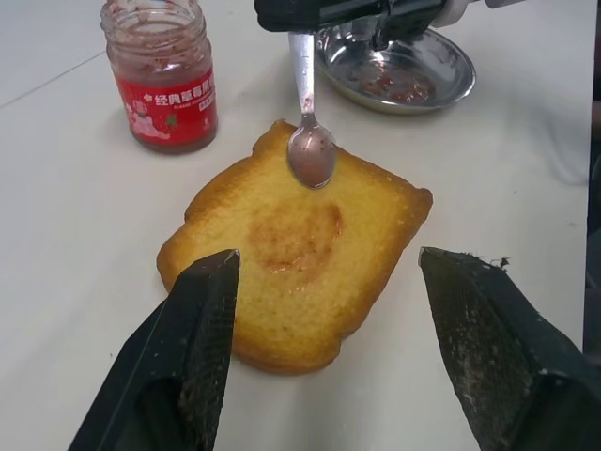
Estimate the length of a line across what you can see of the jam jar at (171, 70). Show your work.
Actual size ≈ 5.3 cm
Edge pixels: (116, 82), (211, 63)
Size in pixels = √((211 - 116)² + (82 - 63)²) = 97 px
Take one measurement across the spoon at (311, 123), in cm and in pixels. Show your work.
Actual size ≈ 9.3 cm
Edge pixels: (311, 34), (311, 188)
Size in pixels = 188 - 34 = 154 px
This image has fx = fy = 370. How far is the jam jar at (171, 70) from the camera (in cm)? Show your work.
Depth = focal length × actual size / size in pixels = 370 × 5.3 / 97 = 20.2 cm
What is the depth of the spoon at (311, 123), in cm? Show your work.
Depth = focal length × actual size / size in pixels = 370 × 9.3 / 154 = 22.3 cm
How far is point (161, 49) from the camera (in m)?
0.188
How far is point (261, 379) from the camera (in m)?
0.162
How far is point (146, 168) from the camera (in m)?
0.233
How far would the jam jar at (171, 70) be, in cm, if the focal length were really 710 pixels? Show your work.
Depth = focal length × actual size / size in pixels = 710 × 5.3 / 97 = 38.8 cm
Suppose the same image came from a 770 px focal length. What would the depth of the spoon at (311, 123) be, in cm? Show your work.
Depth = focal length × actual size / size in pixels = 770 × 9.3 / 154 = 46.5 cm
